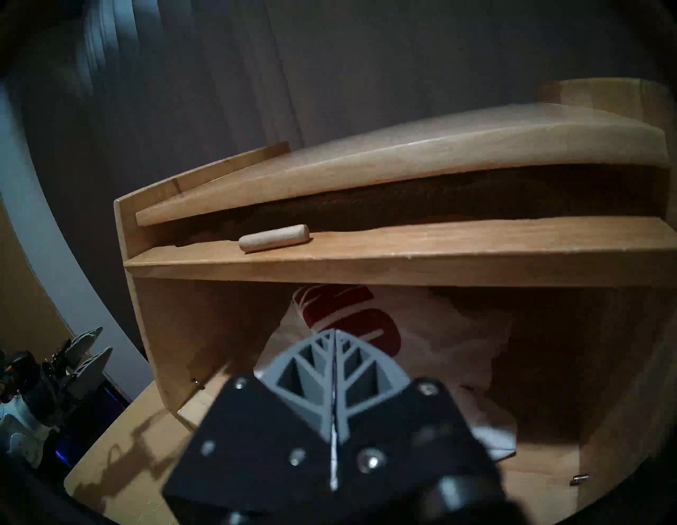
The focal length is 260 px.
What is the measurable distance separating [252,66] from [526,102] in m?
0.909

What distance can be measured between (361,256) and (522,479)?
18.4 centimetres

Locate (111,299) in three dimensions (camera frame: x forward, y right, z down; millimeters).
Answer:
(1876, -1842, 325)

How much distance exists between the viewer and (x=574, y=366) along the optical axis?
0.569ft

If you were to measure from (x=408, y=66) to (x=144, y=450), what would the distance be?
1161mm

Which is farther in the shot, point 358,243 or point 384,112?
point 384,112

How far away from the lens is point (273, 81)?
0.863m

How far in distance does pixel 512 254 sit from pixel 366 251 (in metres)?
0.054

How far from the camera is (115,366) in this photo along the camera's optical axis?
1.250 m

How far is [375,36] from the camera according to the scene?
0.701 meters

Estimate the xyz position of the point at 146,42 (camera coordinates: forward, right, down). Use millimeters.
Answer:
(979, -940, -1089)

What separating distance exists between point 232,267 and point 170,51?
1434 mm

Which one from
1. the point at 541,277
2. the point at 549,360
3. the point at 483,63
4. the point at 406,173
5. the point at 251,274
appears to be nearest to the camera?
the point at 541,277

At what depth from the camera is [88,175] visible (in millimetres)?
1649

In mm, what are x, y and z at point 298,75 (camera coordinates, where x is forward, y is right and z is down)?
(844, -127, -655)

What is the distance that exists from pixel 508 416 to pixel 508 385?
2.9 cm

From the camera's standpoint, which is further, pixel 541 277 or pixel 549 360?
pixel 549 360

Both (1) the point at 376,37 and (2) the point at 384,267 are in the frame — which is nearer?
(2) the point at 384,267

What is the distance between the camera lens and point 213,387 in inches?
11.12

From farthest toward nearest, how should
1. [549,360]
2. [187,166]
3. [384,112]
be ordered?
[187,166]
[384,112]
[549,360]

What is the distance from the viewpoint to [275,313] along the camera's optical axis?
389mm

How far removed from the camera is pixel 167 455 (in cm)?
37.5

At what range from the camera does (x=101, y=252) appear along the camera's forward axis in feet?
5.893
